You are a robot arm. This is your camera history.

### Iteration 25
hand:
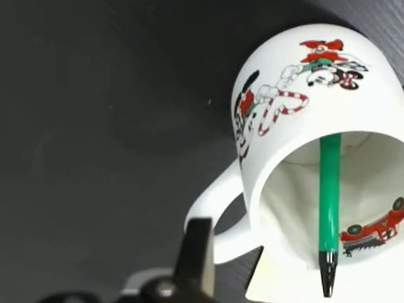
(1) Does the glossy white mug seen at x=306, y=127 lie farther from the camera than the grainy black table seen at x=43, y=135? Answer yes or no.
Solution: No
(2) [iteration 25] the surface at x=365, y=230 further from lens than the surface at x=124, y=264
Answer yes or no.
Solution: No

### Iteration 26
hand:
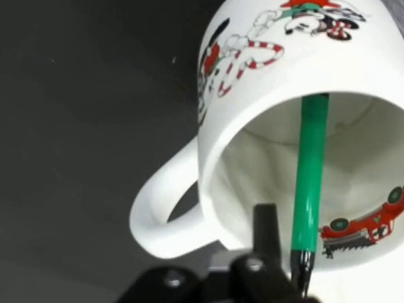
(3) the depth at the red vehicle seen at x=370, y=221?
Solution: 0.213 m
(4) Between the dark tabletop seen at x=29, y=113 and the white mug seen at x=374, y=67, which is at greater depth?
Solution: The dark tabletop
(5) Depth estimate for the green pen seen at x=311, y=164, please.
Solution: 0.210 m

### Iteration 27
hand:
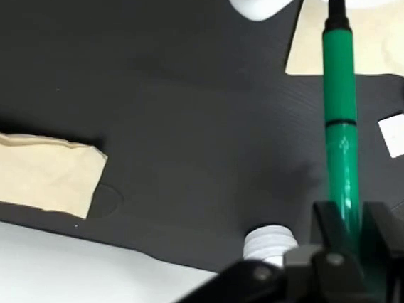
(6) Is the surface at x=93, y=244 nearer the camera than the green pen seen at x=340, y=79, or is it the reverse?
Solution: The green pen seen at x=340, y=79

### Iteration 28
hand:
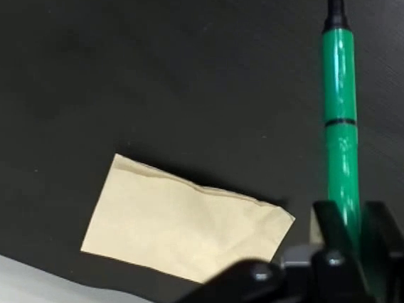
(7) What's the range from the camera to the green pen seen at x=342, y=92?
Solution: 0.171 m
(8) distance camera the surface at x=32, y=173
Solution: 0.441 m
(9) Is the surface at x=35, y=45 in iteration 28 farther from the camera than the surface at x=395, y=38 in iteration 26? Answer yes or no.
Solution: Yes
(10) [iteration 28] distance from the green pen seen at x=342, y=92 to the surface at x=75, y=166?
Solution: 0.308 m
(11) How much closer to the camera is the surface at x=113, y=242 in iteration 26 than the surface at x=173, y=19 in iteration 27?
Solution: 0.067 m
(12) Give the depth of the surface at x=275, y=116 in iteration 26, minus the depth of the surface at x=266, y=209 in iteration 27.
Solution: -0.365 m
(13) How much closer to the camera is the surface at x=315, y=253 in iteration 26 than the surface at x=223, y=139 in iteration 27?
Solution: 0.326 m
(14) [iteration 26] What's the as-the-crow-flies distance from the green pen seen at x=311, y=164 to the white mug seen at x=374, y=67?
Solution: 0.055 m
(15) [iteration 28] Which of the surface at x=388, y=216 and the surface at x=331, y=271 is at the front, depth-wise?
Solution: The surface at x=331, y=271
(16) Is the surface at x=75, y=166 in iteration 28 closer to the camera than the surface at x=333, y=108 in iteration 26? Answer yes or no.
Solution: No
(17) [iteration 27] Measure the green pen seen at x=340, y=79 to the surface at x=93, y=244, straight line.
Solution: 0.544 m
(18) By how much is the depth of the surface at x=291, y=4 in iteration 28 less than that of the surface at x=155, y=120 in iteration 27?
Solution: 0.136 m
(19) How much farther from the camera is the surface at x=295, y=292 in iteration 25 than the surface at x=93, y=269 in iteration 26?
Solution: 0.057 m
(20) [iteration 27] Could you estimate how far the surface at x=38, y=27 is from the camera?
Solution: 0.413 m
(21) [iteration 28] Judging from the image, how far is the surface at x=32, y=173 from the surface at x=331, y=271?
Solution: 0.364 m
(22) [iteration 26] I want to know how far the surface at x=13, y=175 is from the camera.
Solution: 0.319 m
